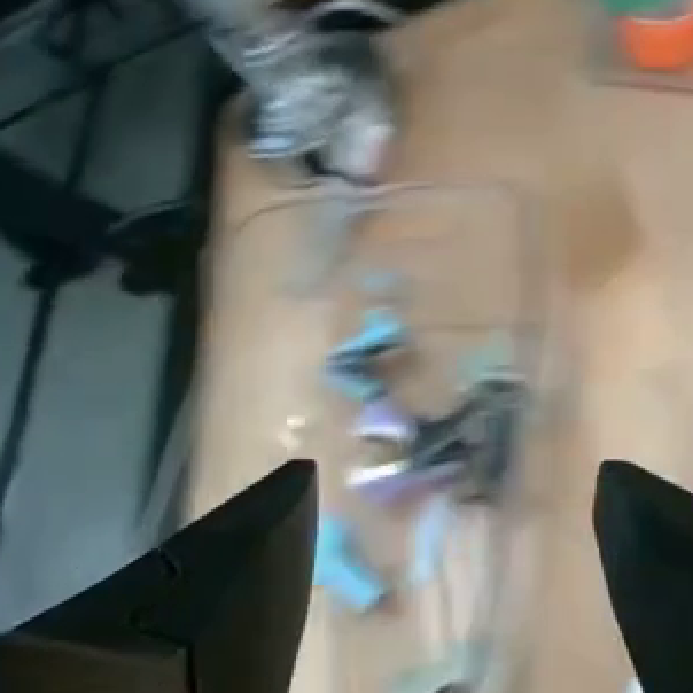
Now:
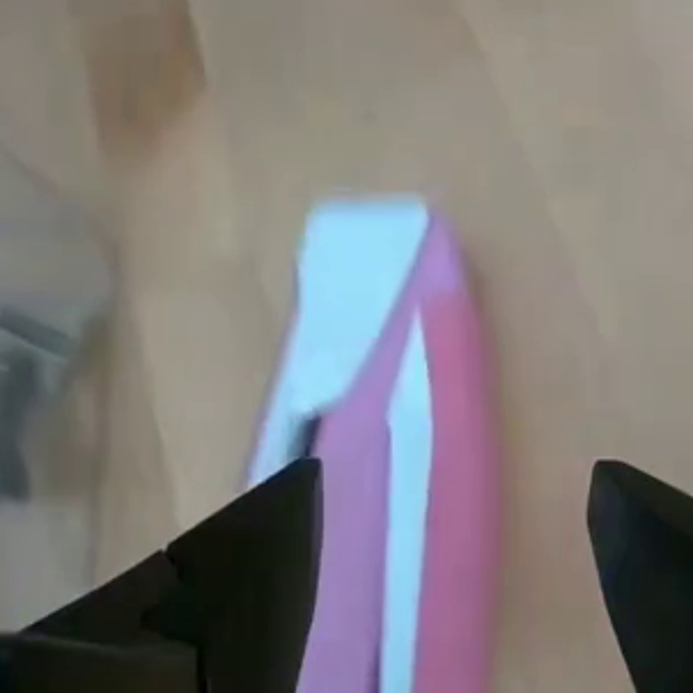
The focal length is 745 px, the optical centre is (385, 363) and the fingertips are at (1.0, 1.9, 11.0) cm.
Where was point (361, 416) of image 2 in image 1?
out of view
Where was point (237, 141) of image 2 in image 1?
[675, 292]
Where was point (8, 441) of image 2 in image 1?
[489, 464]
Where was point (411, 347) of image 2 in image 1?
out of view
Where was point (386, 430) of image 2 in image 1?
out of view
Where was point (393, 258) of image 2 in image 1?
out of view
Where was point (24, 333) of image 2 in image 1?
[512, 395]
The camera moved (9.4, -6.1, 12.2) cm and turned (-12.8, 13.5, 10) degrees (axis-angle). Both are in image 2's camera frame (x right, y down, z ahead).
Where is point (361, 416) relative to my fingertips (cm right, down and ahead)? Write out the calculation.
Match in image 1: out of view, so can't triangulate
Estimated depth: about 19.1 cm
Right of the camera = (x - centre x) * depth / focal length = (361 - 385) * 19.1 / 745 = -0.6 cm
Down from the camera = (y - centre y) * depth / focal length = (416 - 363) * 19.1 / 745 = 1.4 cm
From the fingertips = (right, down, depth) - fingertips = (-0.6, 1.4, 19.1) - (1.0, 1.9, 11.0) = (-1.6, -0.5, 8.1) cm
Between the fingers? no
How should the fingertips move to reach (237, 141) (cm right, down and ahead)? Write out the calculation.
Match in image 1: (675, 292)
Lens distortion: small
Corrected for the turn = (675, 292) rotated by (12.8, -13.5, -10) degrees = (466, 92)
Parallax in x = 466 - 237 = 229 px
Pixels from centre = 466 - 385 = 81 px
Depth = (focal length * move right - pixels from centre * move ahead) / parallax = (745 * 9.4 - 81 * 12.2) / 229 = (7003 - 988.2) / 229 = 6014.8 / 229 = 26.3 cm
Right of the camera = (x - centre x) * depth / focal length = (237 - 385) * 26.3 / 745 = -5.2 cm
Down from the camera = (y - centre y) * depth / focal length = (141 - 363) * 26.3 / 745 = -7.8 cm
From the fingertips = (right, down, depth) - fingertips = (-5.2, -7.8, 26.3) - (1.0, 1.9, 11.0) = (-6.2, -9.7, 15.3) cm
Between the fingers? no
